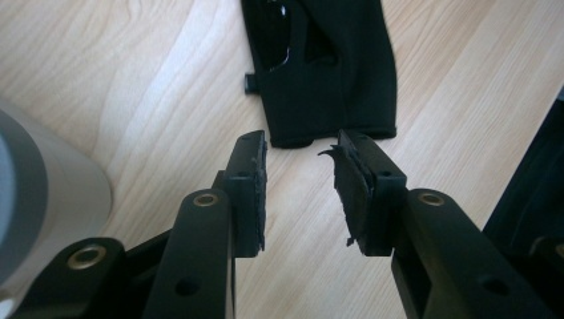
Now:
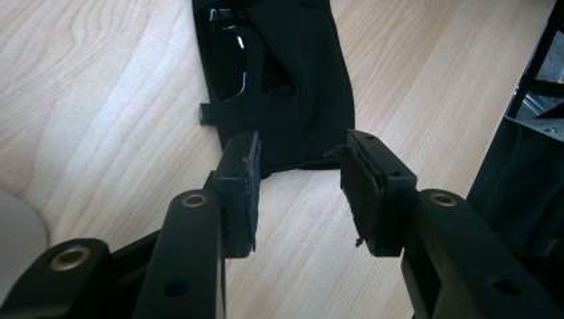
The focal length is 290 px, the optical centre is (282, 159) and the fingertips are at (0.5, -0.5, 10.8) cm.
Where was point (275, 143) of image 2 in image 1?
[318, 112]
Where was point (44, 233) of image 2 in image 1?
[109, 189]
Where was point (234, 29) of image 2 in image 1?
[279, 1]
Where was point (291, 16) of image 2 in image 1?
out of view
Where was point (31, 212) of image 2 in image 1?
[97, 170]
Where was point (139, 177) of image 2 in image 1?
[188, 142]
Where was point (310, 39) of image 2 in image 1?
[354, 9]
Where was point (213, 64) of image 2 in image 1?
[258, 35]
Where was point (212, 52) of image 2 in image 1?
[256, 23]
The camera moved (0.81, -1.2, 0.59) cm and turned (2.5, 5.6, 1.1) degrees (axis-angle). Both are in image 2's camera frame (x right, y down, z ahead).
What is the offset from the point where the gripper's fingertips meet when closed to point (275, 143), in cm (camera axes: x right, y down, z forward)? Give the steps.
In image 1: (318, 112)
Lens distortion: small
Without the rotation = (318, 112) rotated by (-2.5, -5.6, -1.1) degrees = (289, 125)
Disparity in y = 125 - 143 = -18 px
Pixels from centre = 125 - 159 = -34 px
Depth = (focal length · move down - pixels from centre · move ahead) / disparity = (290 · (-1.2) - (-34) · 0.59) / (-18) = (-348 - (-20.06)) / (-18) = -327.94 / (-18) = 18.2 cm
Right of the camera = (x - centre x) · depth / focal length = (275 - 282) · 18.2 / 290 = -0.4 cm
Down from the camera = (y - centre y) · depth / focal length = (143 - 159) · 18.2 / 290 = -1.0 cm
From the fingertips = (right, down, depth) - fingertips = (-0.4, -1.0, 18.2) - (0.5, -0.5, 10.8) = (-0.9, -0.5, 7.4) cm
Would the fingertips close on that exact spot? no
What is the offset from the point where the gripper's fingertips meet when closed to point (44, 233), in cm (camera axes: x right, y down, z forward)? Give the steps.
In image 1: (109, 189)
Lens distortion: small
Without the rotation = (109, 189) rotated by (-2.5, -5.6, -1.1) degrees = (68, 208)
Disparity in y = 208 - 233 = -25 px
Pixels from centre = 208 - 159 = 49 px
Depth = (focal length · move down - pixels from centre · move ahead) / disparity = (290 · (-1.2) - 49 · 0.59) / (-25) = (-348 - 28.91) / (-25) = -376.91 / (-25) = 15.1 cm
Right of the camera = (x - centre x) · depth / focal length = (44 - 282) · 15.1 / 290 = -12.4 cm
Down from the camera = (y - centre y) · depth / focal length = (233 - 159) · 15.1 / 290 = 3.9 cm
From the fingertips = (right, down, depth) - fingertips = (-12.4, 3.9, 15.1) - (0.5, -0.5, 10.8) = (-12.9, 4.4, 4.3) cm
Would the fingertips close on that exact spot? no
